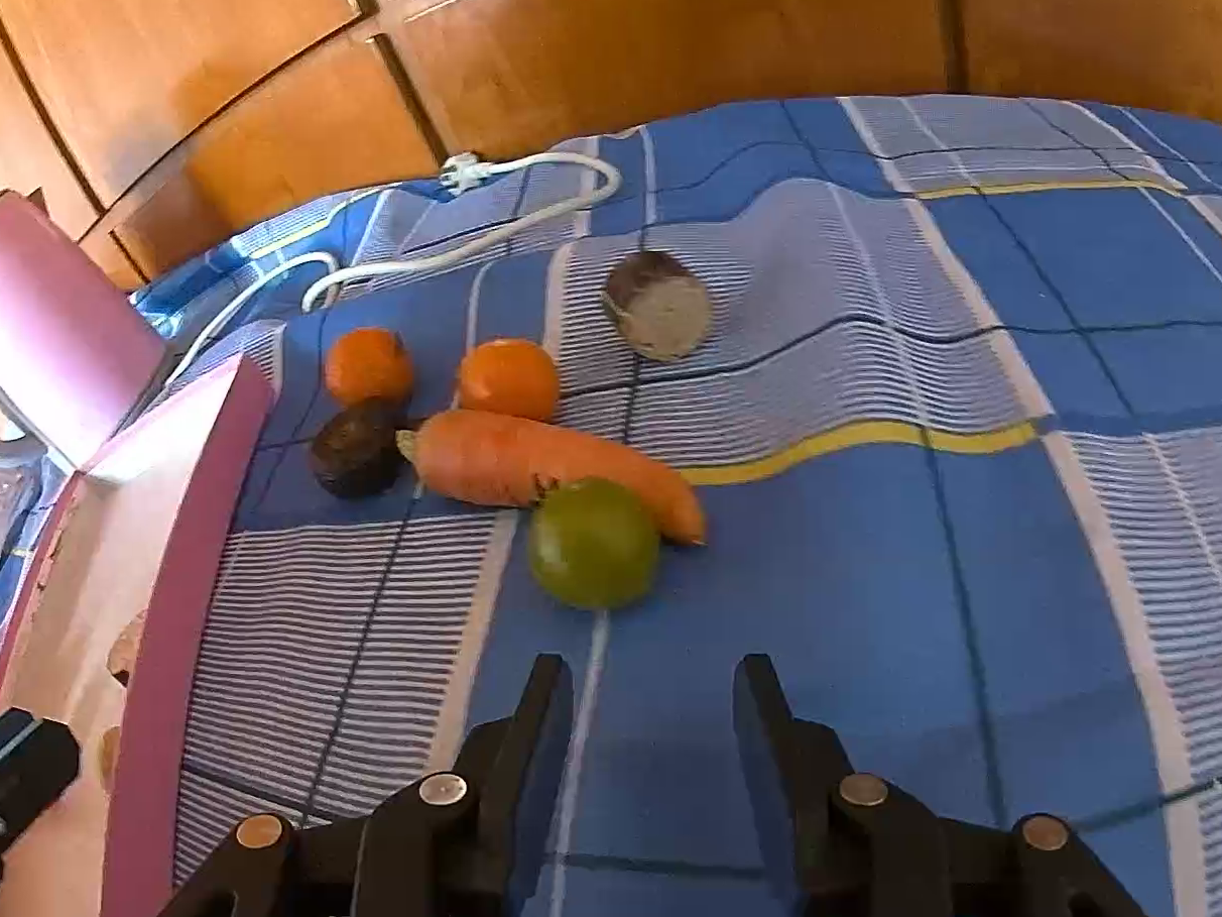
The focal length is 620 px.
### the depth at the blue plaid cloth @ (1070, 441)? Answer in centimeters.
14.7 centimeters.

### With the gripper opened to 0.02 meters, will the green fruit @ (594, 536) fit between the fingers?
No.

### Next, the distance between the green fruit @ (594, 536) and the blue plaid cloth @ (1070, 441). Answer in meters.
0.135 meters.

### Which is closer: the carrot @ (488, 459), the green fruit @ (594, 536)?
The green fruit.

